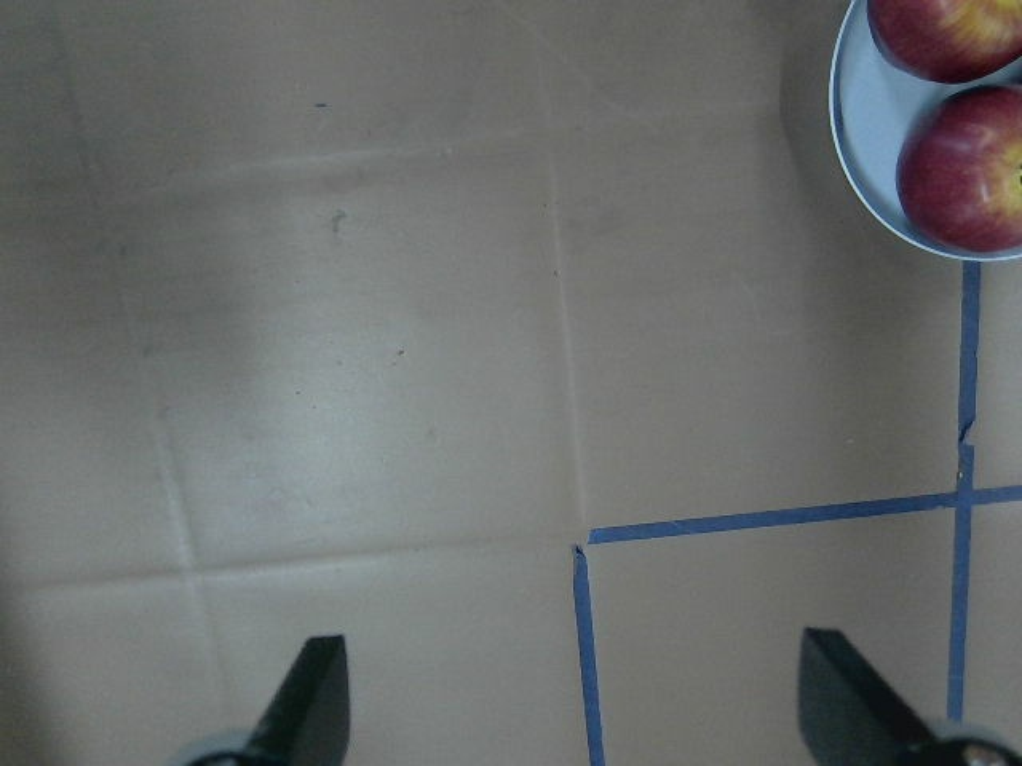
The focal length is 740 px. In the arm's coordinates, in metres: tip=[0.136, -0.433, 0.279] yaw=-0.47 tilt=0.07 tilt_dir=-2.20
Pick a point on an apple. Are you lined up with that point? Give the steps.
Apple: at (960, 160)
Spot straight below the gripper: (543, 400)
Error right in the picture ~ 0.194 m
Error up in the picture ~ 0.123 m
Picture right, in the arm's axes = (cos(yaw), sin(yaw)) = (cos(-0.47), sin(-0.47)) = (0.892, -0.453)
Picture up, in the arm's axes = (-sin(yaw), cos(yaw)) = (0.453, 0.892)
Move = error right * picture right + error up * picture up = 0.194 * (0.892, -0.453) + 0.123 * (0.453, 0.892) = (0.229, 0.022) m
Goal = tip + move = (0.136, -0.433) + (0.229, 0.022) = (0.365, -0.411) m
Distance to move = sqrt(0.229**2 + 0.022**2) = 0.230 m
Lined up (within 0.02 m)? 0.230 >= 0.02, so no
